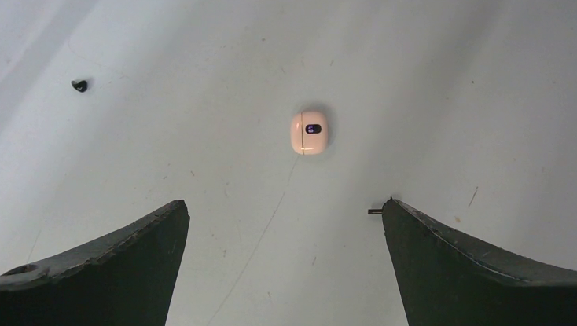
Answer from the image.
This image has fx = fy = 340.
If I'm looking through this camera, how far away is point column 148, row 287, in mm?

around 105 mm

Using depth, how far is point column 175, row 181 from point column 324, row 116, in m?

around 0.206 m

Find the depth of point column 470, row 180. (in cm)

around 38.6 cm

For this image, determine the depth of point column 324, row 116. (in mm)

around 417 mm

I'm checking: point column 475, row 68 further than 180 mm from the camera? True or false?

true

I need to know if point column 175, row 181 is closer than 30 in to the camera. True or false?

true

